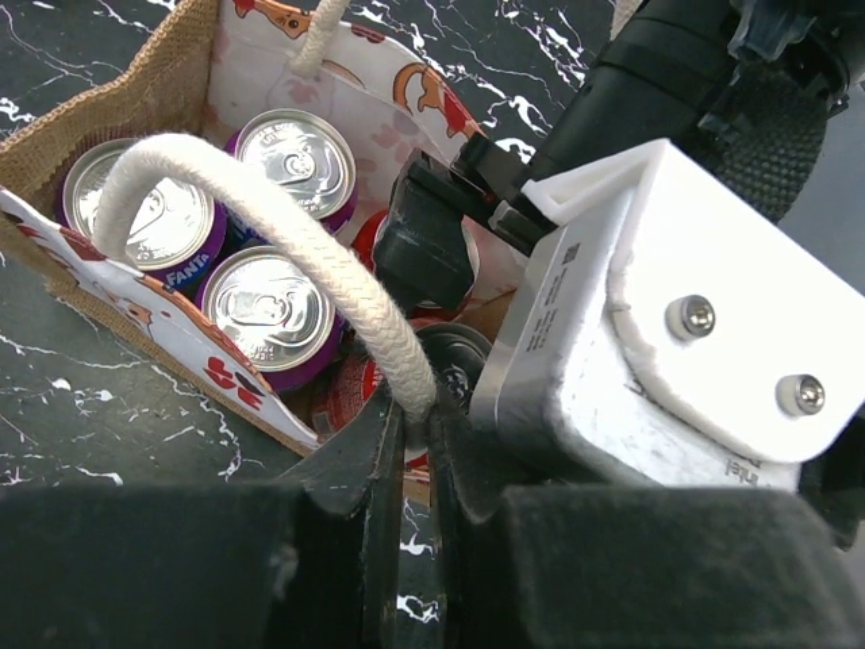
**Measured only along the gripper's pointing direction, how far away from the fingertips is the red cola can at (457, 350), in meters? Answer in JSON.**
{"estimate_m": 0.058}

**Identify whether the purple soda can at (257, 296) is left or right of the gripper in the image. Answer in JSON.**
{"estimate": "left"}

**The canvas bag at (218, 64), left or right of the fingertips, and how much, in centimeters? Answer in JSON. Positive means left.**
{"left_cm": 9.4}

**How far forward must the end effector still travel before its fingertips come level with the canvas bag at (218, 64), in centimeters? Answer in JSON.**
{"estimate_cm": 16.6}

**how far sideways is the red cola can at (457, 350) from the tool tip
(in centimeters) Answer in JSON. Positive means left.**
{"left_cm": -1.6}

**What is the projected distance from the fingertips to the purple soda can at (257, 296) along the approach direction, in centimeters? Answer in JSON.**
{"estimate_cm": 7.0}

